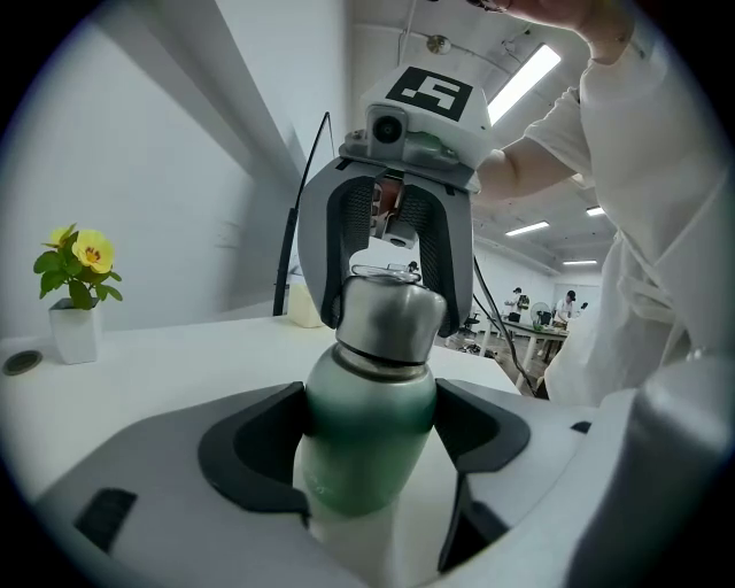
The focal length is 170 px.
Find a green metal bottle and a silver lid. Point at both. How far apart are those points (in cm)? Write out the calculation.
Green metal bottle: at (365, 449), depth ≈ 7.0 cm
Silver lid: at (389, 314), depth ≈ 7.5 cm
Difference across the image ≈ 7.1 cm
Depth difference = 7.5 - 7.0 = 0.5 cm
Total distance = √(difference across the image² + depth difference²) = √(7.1² + 0.5²) = 7.1 cm
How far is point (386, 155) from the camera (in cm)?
9.9
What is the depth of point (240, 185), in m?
0.615
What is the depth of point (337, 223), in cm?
9.5
